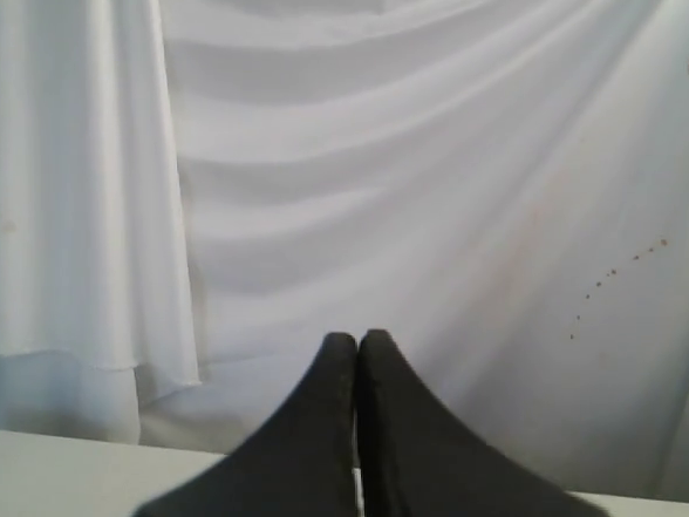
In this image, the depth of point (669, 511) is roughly 27.6 inches.
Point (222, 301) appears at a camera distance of 34.1 inches.
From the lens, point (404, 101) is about 30.8 inches away.
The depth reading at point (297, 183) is 32.0 inches.
